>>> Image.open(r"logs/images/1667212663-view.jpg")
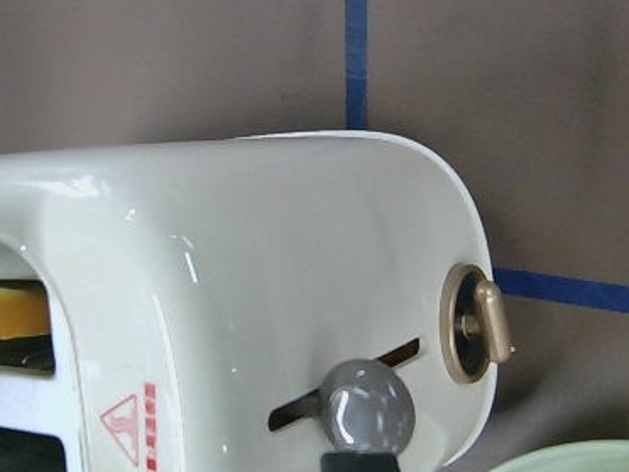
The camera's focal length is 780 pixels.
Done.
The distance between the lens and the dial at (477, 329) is 0.254 meters.
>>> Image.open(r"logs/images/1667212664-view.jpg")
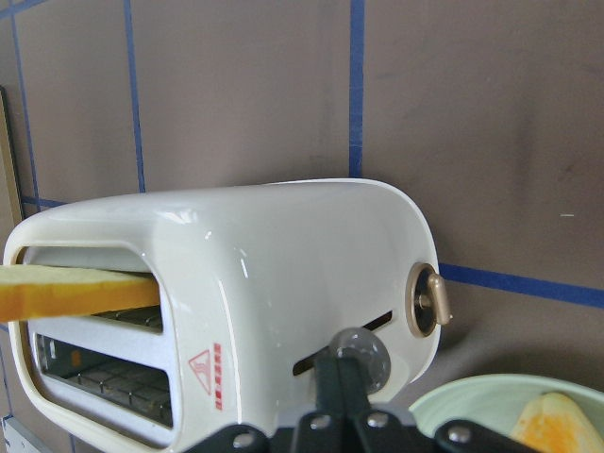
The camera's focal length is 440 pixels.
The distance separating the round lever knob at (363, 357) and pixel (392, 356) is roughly 0.057 meters.
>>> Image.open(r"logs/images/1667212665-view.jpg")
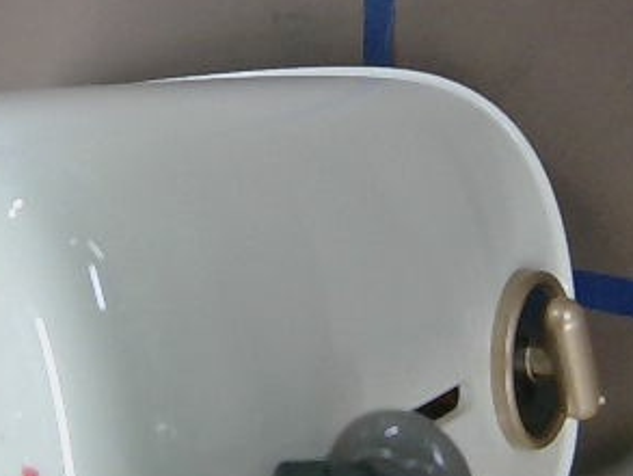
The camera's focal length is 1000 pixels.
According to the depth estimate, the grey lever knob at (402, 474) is 0.156 meters from the camera.
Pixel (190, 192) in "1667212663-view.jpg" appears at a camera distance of 0.183 meters.
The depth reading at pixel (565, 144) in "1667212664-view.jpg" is 0.222 meters.
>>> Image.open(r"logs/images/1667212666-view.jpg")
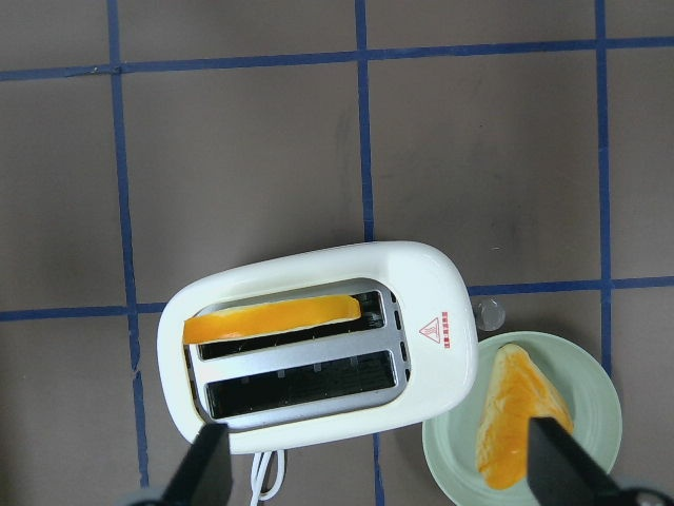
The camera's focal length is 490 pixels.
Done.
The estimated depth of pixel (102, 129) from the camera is 0.481 meters.
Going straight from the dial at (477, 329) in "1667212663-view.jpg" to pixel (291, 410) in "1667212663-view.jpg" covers 0.093 meters.
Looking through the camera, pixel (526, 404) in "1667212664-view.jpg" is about 0.245 meters away.
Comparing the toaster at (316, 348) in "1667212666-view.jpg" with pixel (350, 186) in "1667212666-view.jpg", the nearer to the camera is the toaster at (316, 348) in "1667212666-view.jpg".
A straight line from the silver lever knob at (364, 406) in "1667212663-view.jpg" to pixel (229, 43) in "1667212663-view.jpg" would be 0.216 meters long.
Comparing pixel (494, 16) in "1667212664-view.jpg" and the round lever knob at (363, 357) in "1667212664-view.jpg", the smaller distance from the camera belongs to the round lever knob at (363, 357) in "1667212664-view.jpg".
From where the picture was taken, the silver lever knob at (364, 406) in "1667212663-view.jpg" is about 0.176 meters away.
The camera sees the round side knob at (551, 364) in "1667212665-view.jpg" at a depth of 0.222 meters.
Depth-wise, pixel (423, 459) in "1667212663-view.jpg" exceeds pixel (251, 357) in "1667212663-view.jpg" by 0.071 meters.
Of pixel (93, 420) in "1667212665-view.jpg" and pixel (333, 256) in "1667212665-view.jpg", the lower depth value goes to pixel (93, 420) in "1667212665-view.jpg".
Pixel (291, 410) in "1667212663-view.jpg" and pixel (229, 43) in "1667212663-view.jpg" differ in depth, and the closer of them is pixel (291, 410) in "1667212663-view.jpg".
